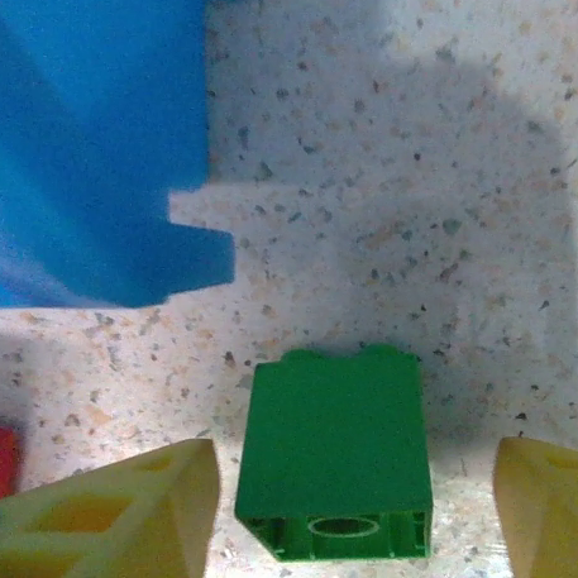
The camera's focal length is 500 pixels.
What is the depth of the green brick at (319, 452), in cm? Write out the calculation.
Real size ≈ 3.1 cm
Edge pixels: (241, 455), (426, 450)
Size in pixels = √((426 − 241)² + (455 − 450)²) = 185 px
Distance from the camera = focal length × real size / size in pixels = 500 × 3.1 / 185 = 8.4 cm
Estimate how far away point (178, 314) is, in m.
0.110
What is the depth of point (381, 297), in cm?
10.6
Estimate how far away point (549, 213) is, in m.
0.102
